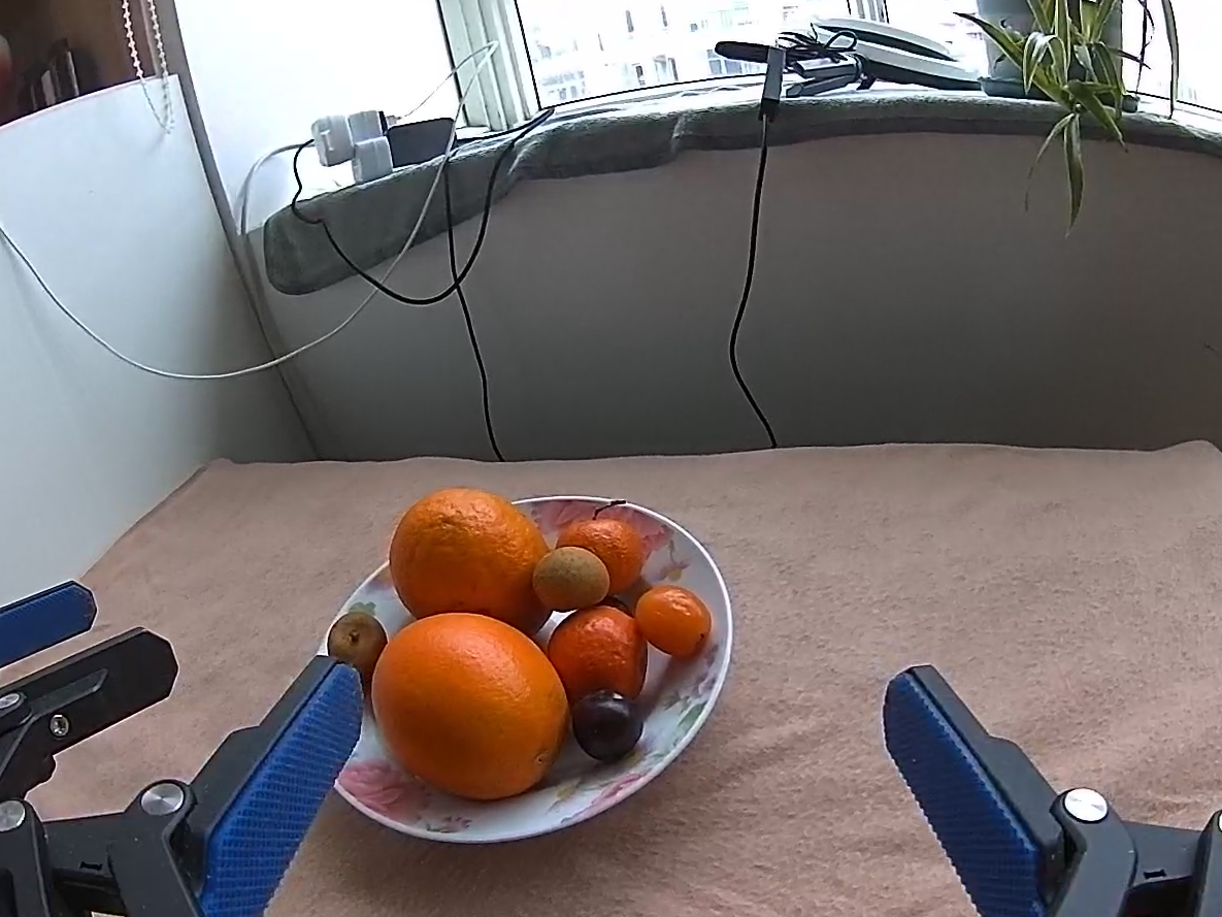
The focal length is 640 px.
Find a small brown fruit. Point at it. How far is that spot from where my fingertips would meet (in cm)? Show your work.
Where the fingertips would meet: pixel (623, 660), depth: about 12.9 cm
Small brown fruit: pixel (571, 582), depth: about 23.0 cm
Ahead = object depth - fingertip depth = 23.0 - 12.9 = 10.1 cm
Right of the fingertips: about -1.8 cm
Down from the fingertips: about -0.1 cm
Total distance = sqrt(ahead^2 + right^2 + down^2) = sqrt(10.1^2 + (-1.8)^2 + (-0.1)^2) = 10.3 cm
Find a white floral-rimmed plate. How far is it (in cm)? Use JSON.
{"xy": [680, 689], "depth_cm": 21.9}
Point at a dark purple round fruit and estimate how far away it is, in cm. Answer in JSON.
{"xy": [605, 717], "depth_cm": 19.6}
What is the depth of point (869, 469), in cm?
33.2
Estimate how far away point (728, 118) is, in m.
0.381
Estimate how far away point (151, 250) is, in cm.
44.6
